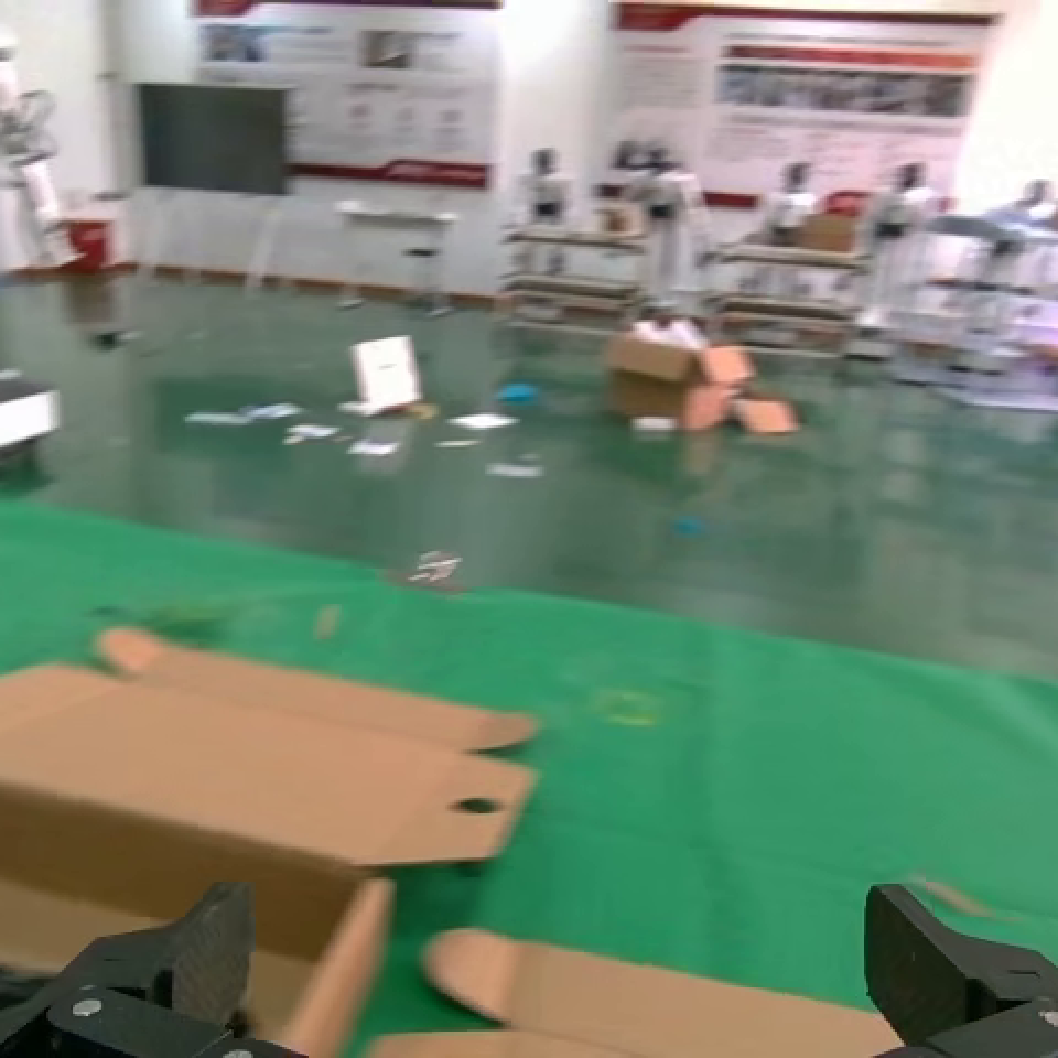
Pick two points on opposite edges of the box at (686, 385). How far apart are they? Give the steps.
Actual size ≈ 60.6 cm
Opposite edges: (610, 377), (731, 390)
Size in pixels = sqrt((731 - 610)^2 + (390 - 377)^2) = 122 px
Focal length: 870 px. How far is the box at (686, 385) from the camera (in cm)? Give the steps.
Distance from the camera = focal length * actual size / size in pixels = 870 * 60.6 / 122 = 432.1 cm
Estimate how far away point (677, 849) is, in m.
0.464
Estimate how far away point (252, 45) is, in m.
5.879
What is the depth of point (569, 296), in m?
5.792
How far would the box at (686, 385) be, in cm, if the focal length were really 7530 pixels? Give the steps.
Distance from the camera = focal length * actual size / size in pixels = 7530 * 60.6 / 122 = 3740.3 cm
